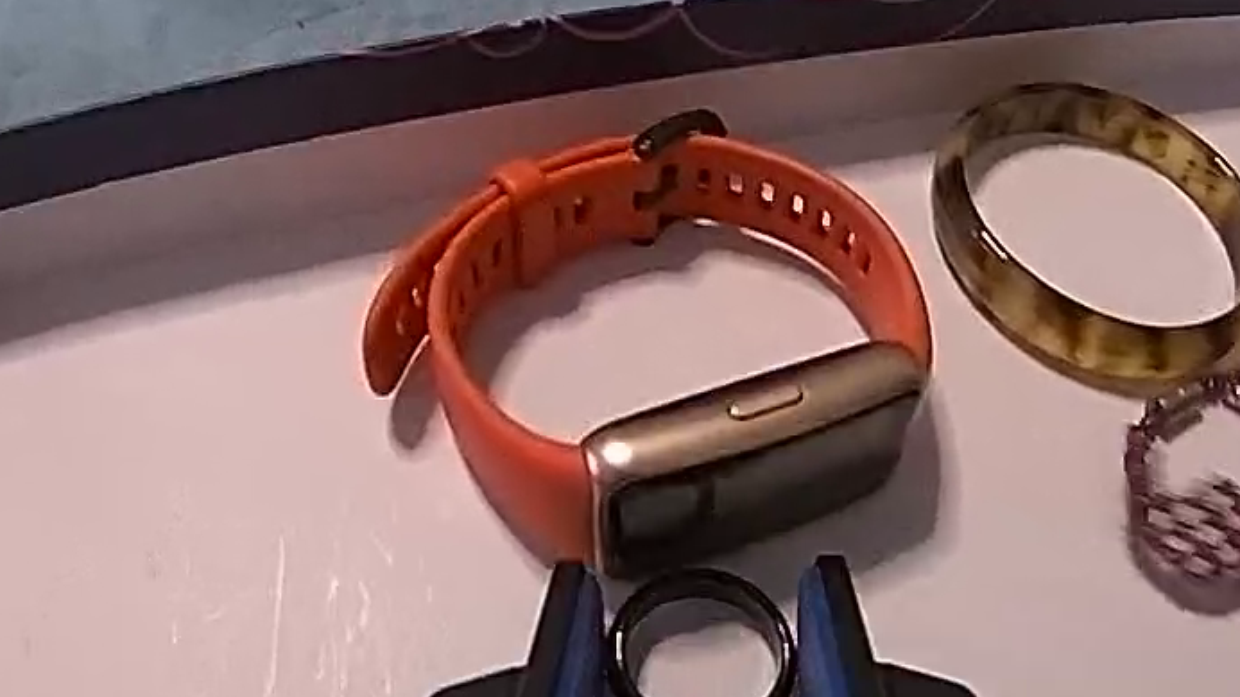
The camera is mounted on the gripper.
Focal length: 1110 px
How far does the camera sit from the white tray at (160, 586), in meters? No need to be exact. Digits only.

0.13

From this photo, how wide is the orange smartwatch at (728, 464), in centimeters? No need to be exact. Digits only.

6

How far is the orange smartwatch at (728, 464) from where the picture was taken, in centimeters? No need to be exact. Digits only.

12

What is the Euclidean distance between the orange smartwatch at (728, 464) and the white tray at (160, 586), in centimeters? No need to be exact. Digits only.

7

